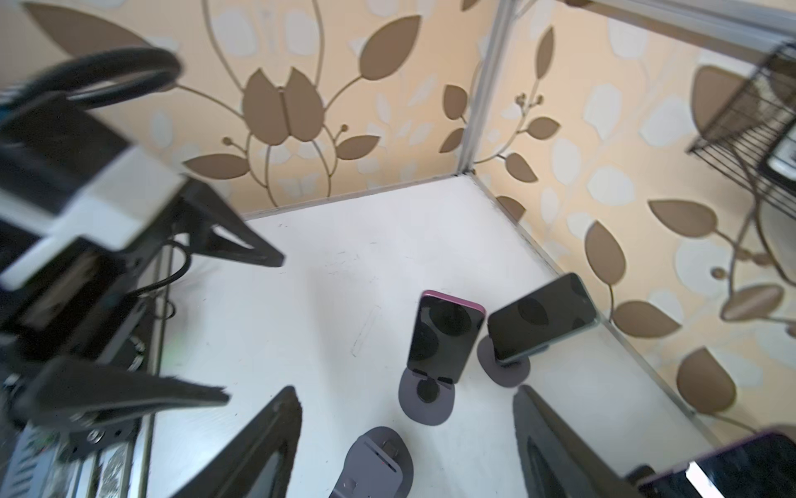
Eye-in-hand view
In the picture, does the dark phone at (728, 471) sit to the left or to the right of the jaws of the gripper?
right
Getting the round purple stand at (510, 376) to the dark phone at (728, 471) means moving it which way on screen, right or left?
right
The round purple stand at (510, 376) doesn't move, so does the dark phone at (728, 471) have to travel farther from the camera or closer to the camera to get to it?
farther
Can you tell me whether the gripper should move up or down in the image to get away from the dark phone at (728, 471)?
up
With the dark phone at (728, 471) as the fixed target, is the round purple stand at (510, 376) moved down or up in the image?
down
